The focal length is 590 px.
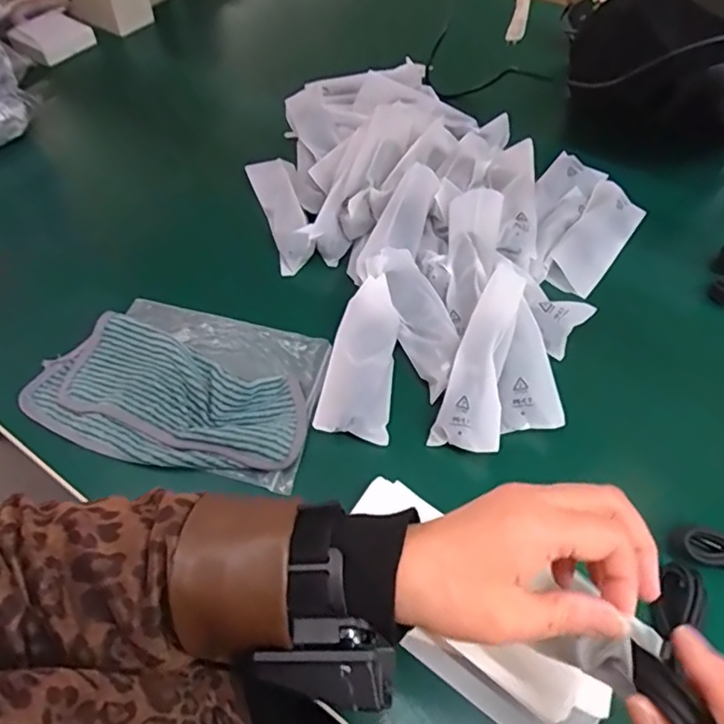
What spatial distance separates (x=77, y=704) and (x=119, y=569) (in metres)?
0.062

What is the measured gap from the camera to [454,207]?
0.558 metres

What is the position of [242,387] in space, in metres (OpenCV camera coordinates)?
(-0.099, 0.021, 0.492)

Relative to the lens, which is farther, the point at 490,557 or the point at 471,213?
the point at 471,213

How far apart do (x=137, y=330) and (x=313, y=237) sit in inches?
7.36

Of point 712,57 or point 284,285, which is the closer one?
point 712,57

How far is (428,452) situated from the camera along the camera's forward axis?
1.562ft

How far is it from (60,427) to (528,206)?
475 millimetres

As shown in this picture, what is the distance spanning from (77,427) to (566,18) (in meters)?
0.814

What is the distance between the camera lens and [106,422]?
484 mm

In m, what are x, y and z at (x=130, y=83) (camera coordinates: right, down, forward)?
(-0.326, -0.392, 0.837)

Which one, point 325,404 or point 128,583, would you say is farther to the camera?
point 325,404

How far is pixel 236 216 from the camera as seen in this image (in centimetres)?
110.1

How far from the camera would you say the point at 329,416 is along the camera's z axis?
1.544ft

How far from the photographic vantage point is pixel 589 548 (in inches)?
10.44

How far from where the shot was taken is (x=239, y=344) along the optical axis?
0.539 metres

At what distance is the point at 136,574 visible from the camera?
0.290 m

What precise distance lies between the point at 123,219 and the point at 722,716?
998 mm

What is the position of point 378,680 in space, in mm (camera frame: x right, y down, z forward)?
(8, 152, 282)

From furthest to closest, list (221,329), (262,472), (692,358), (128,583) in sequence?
(692,358), (221,329), (262,472), (128,583)

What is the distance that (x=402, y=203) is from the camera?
22.06 inches

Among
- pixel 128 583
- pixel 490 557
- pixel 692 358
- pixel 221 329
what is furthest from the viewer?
pixel 692 358

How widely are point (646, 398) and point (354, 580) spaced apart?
1.553 ft
